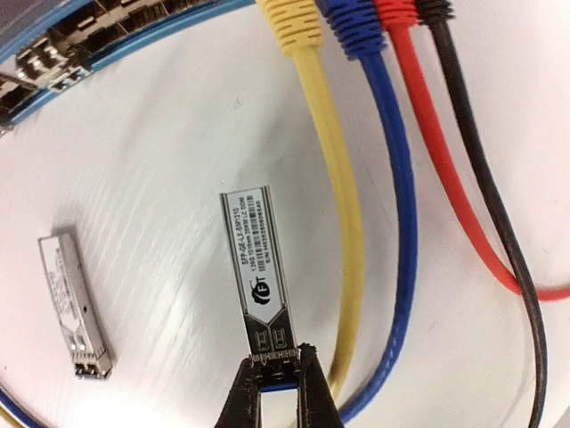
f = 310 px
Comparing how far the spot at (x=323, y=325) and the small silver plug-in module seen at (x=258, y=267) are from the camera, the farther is the spot at (x=323, y=325).
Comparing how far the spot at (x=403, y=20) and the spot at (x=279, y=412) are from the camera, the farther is the spot at (x=279, y=412).
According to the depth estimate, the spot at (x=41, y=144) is nine centimetres from the camera.
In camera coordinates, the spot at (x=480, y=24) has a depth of nine centimetres.
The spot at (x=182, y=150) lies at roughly nine centimetres from the camera.
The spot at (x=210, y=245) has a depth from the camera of ten centimetres.
